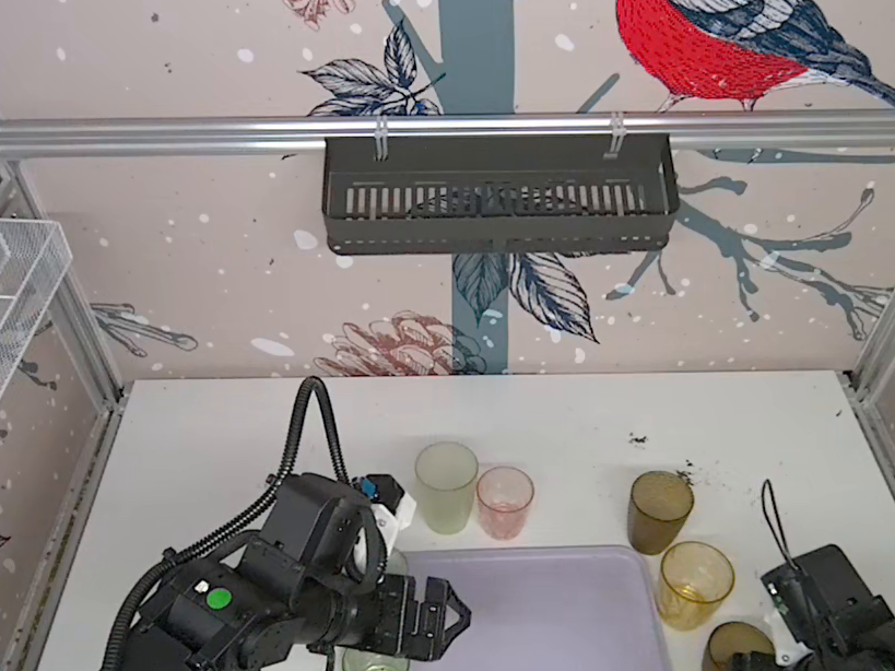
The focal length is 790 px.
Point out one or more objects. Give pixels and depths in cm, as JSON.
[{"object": "pink glass near green glasses", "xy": [504, 494], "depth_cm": 105.6}, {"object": "tall pale green dimpled glass", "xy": [445, 472], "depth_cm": 98.6}, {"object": "yellow amber glass", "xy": [695, 577], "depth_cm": 98.1}, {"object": "black hanging wire basket", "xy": [383, 196], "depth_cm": 95.2}, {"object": "lilac plastic tray", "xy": [551, 652], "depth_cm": 94.3}, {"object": "aluminium back crossbar", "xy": [15, 133], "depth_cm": 96.4}]
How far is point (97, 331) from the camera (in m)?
1.195
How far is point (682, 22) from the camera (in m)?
0.883
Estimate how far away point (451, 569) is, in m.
1.003
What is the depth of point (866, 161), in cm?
99.7
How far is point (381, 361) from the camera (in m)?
1.242
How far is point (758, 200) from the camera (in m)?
1.043
